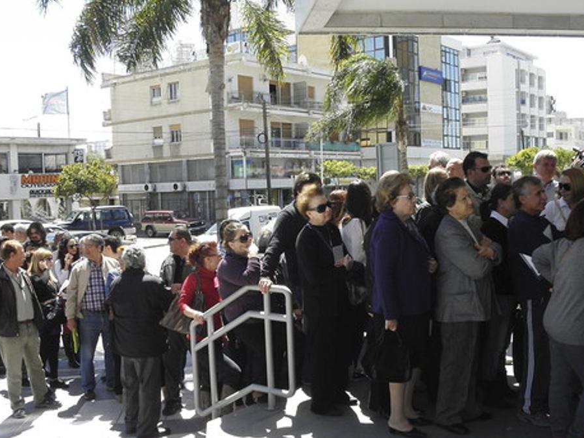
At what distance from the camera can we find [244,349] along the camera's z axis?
6.07 metres

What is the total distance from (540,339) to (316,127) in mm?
16483

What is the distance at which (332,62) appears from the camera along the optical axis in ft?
49.7

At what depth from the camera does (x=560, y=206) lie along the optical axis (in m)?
5.10

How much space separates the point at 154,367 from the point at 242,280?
4.49 feet

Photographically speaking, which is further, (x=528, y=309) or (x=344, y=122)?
(x=344, y=122)

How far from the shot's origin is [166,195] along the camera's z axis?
48112 mm

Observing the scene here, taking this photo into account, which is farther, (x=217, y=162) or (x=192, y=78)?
(x=192, y=78)

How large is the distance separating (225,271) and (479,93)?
79.7 meters

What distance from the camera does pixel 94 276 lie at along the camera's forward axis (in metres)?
7.31

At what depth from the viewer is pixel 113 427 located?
6.51 m

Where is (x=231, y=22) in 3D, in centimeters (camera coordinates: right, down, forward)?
(-130, -424, 1377)

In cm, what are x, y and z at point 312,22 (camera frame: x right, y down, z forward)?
(18, -176, 573)

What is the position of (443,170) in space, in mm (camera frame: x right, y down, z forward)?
(1245, -400, 5256)

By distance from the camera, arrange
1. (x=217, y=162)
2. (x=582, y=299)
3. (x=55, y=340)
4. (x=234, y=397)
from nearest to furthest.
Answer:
(x=582, y=299) → (x=234, y=397) → (x=55, y=340) → (x=217, y=162)

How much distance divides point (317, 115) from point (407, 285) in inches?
1792

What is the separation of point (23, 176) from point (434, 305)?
4294 cm

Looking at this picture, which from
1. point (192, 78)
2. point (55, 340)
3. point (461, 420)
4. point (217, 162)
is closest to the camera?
point (461, 420)

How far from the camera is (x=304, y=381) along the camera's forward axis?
542 cm

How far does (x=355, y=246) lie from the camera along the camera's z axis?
5462mm

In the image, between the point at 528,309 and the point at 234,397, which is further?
the point at 234,397

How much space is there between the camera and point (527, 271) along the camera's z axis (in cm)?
438

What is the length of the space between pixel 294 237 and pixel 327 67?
50.0 metres
